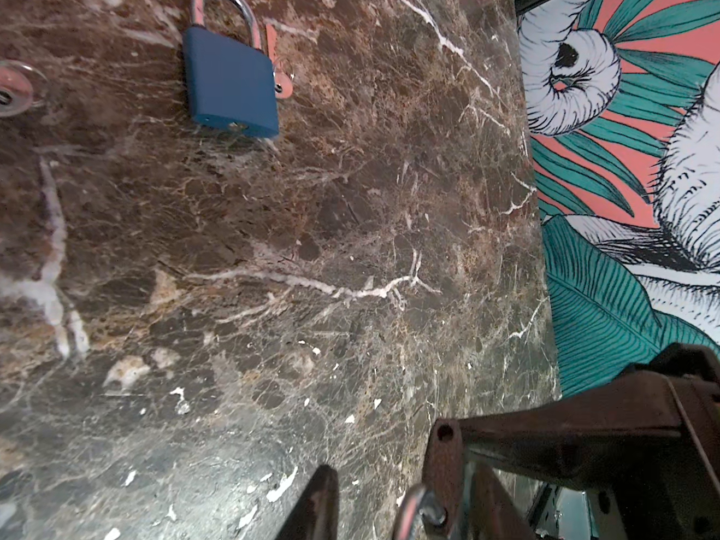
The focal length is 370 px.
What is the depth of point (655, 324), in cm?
62.4
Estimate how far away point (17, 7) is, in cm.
13.6
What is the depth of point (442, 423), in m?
0.12
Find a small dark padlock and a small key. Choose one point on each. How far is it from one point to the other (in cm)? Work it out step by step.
Small dark padlock: pixel (228, 66), depth ≈ 18.6 cm
Small key: pixel (6, 98), depth ≈ 13.1 cm
Gap in the image plane ≈ 6.6 cm
Depth gap = 18.6 - 13.1 = 5.5 cm
Total distance = sqrt(gap in the image plane^2 + depth gap^2) = sqrt(6.6^2 + 5.5^2) = 8.6 cm
